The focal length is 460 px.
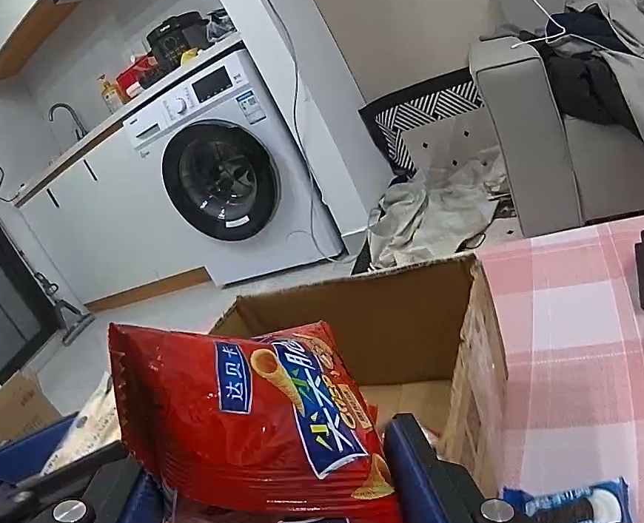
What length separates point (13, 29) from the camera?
216.9cm

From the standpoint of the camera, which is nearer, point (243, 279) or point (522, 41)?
point (522, 41)

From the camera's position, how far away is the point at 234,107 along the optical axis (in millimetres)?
1990

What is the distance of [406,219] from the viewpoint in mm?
2046

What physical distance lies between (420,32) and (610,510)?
2.563 meters

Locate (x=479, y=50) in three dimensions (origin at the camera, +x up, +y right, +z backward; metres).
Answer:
(0.861, 0.643, -1.624)

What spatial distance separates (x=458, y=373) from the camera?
0.206 m

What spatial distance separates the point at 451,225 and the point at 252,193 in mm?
980

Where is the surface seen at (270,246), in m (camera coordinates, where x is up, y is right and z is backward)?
(0.078, -0.268, -2.376)

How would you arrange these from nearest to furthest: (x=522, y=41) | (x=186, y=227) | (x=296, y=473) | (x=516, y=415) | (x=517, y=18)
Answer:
(x=296, y=473) < (x=516, y=415) < (x=522, y=41) < (x=517, y=18) < (x=186, y=227)

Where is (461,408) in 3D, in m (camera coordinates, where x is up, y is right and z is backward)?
(-0.064, 0.063, -0.189)

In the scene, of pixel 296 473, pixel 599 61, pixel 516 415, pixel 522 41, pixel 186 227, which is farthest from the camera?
pixel 186 227

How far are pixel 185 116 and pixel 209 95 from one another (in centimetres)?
18.0

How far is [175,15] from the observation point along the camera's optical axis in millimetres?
2325

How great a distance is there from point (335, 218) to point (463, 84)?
1008 mm

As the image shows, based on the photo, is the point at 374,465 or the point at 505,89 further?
the point at 505,89

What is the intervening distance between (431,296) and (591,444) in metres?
0.160

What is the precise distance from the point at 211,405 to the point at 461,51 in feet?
8.611

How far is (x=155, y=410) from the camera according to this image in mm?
89

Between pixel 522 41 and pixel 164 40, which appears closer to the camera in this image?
pixel 522 41

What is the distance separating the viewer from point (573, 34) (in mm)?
1302

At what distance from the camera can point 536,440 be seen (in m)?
0.278

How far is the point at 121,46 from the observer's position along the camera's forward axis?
2.508 m
